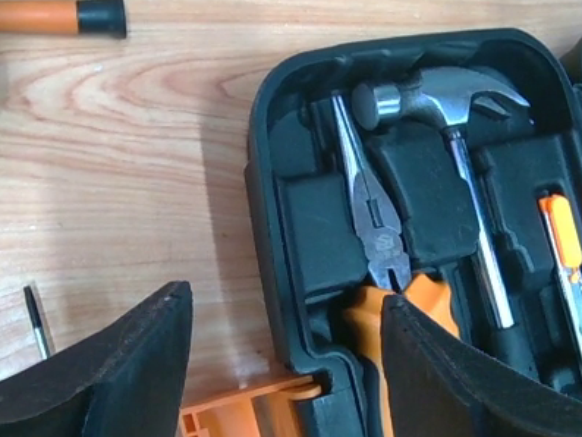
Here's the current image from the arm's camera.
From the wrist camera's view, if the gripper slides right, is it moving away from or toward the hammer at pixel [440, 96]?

toward

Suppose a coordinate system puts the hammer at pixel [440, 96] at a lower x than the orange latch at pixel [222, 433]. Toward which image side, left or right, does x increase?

left

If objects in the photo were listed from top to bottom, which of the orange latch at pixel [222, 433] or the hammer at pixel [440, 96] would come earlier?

the hammer

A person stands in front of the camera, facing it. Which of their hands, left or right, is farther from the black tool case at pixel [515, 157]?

right

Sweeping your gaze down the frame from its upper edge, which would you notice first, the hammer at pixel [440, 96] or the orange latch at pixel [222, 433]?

the hammer

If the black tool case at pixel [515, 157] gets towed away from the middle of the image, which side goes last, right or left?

left

